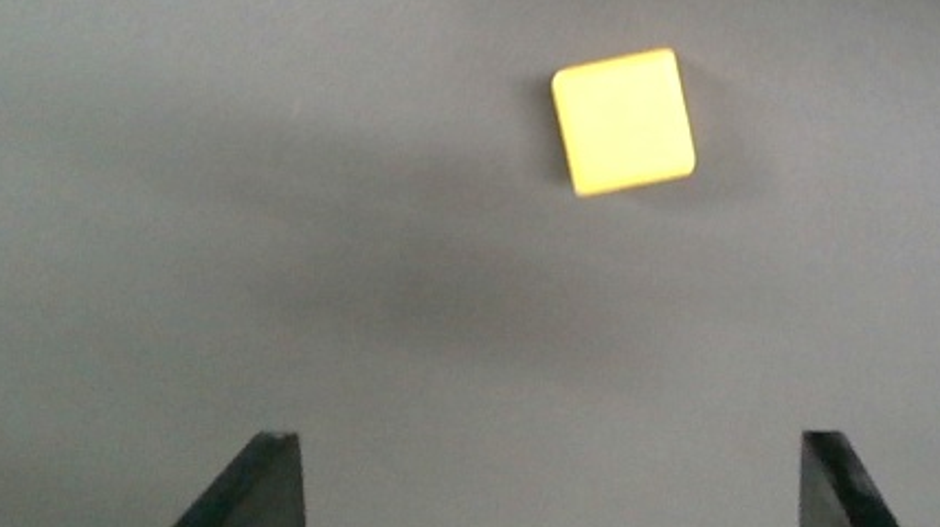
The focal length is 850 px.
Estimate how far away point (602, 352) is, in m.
0.409
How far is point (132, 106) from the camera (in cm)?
40.6
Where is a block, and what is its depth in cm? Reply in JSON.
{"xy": [620, 104], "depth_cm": 33.6}
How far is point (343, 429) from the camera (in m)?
0.423
